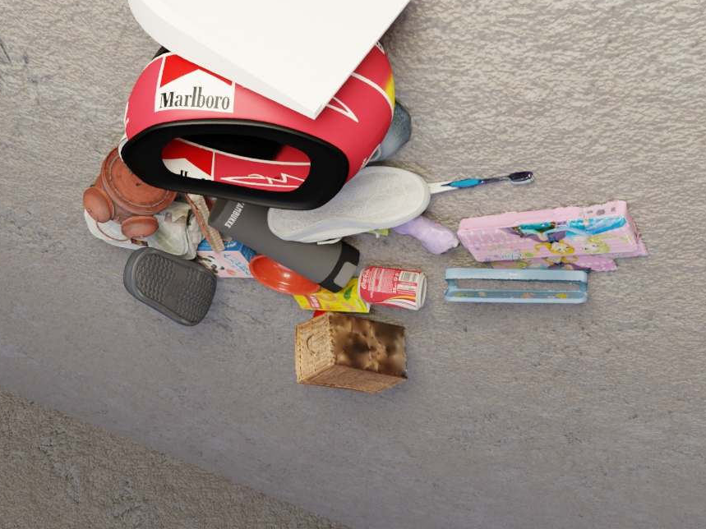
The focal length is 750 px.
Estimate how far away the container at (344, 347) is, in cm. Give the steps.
Edge pixels: (294, 346), (406, 361)
Real size across the view ≈ 21.2 cm
Size in the image = √((406 - 294)² + (361 - 346)²) = 113 px
Distance from the camera = focal length · real size / size in the image = 750 · 21.2 / 113 = 140.7 cm
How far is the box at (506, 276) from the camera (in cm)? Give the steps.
Edge pixels: (447, 285), (587, 287)
Real size across the view ≈ 21.2 cm
Size in the image = √((587 - 447)² + (287 - 285)²) = 140 px
Distance from the camera = focal length · real size / size in the image = 750 · 21.2 / 140 = 113.6 cm
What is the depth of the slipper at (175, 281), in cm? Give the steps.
Edge pixels: (126, 262), (211, 304)
Real size across the view ≈ 16.5 cm
Size in the image = √((211 - 126)² + (304 - 262)²) = 95 px
Distance from the camera = focal length · real size / size in the image = 750 · 16.5 / 95 = 130.3 cm
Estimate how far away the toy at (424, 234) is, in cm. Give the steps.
Edge pixels: (392, 229), (459, 242)
Real size across the view ≈ 10.0 cm
Size in the image = √((459 - 392)² + (242 - 229)²) = 68 px
Distance from the camera = focal length · real size / size in the image = 750 · 10.0 / 68 = 110.3 cm
